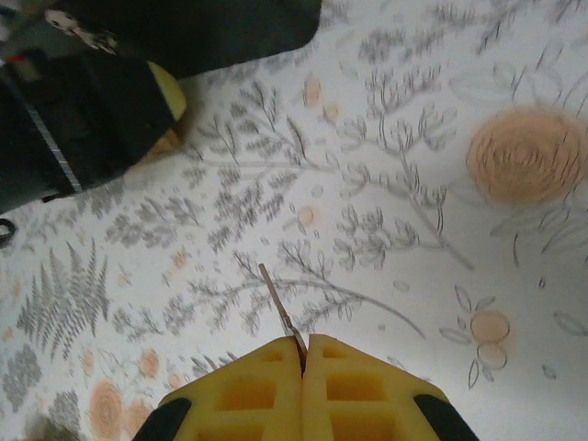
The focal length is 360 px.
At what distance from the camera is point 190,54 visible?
0.233 meters

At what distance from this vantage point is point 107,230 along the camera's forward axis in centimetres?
28.2

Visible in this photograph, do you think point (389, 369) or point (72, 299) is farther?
point (72, 299)

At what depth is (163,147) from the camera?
249 millimetres

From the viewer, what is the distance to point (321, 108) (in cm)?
18.9

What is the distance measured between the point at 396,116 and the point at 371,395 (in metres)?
0.129

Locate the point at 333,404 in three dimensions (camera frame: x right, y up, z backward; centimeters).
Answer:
(0.6, -3.2, -6.2)

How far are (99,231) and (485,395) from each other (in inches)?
11.17

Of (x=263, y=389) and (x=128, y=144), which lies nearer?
(x=263, y=389)

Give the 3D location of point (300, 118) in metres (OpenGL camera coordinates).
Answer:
(0.002, 0.055, -0.195)

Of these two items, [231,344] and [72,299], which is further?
[72,299]

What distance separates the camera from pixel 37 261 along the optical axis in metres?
0.341

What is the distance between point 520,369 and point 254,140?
6.58 inches

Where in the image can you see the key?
(277, 310)

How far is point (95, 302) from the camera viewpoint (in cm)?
27.6

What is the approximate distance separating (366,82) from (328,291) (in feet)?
0.341

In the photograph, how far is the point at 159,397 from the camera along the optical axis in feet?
0.724

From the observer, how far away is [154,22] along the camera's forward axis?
22.4 cm
